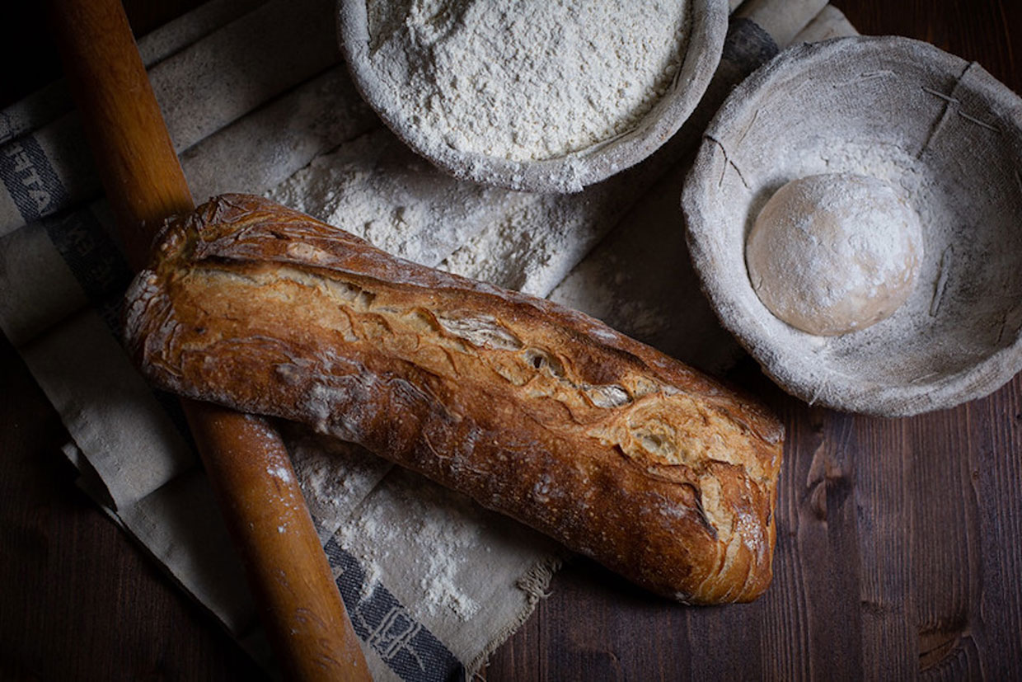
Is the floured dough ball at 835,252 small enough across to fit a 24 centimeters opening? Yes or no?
yes
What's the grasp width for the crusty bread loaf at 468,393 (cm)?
approx. 10.2 centimeters
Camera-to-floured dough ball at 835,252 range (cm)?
approx. 54.7 centimeters
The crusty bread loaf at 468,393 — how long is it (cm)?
approx. 33.9 centimeters
